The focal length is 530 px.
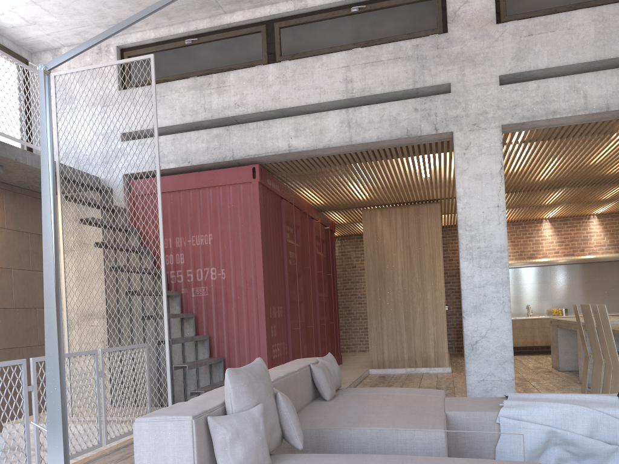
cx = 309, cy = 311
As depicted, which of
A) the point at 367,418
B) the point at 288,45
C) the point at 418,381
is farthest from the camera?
the point at 418,381

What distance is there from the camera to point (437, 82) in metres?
6.13

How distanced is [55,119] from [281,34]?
2.96 meters

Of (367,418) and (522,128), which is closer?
(367,418)

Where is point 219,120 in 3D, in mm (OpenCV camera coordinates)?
(-1167, -2489, 6894)

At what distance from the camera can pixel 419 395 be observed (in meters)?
4.80

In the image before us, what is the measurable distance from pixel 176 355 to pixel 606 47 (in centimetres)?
615

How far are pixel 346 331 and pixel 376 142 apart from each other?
8475mm

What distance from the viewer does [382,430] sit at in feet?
11.8

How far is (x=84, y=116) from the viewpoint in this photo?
24.0 ft

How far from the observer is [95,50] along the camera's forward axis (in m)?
7.25

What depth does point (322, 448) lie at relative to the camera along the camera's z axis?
146 inches

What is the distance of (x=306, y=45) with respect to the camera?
662 centimetres

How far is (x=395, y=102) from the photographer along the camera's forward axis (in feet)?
20.5

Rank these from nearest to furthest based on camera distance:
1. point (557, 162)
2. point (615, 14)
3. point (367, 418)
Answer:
point (367, 418) < point (615, 14) < point (557, 162)

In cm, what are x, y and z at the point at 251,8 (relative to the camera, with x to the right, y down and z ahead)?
(-74, -382, 669)

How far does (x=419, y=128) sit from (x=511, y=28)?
56.9 inches

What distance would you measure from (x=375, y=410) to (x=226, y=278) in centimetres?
344

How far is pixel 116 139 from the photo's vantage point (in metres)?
7.19

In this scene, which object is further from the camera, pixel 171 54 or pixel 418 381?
pixel 418 381

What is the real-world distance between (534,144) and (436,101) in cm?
167

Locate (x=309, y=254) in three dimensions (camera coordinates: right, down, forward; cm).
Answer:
(0, -93, 860)

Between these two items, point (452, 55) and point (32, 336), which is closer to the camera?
point (452, 55)
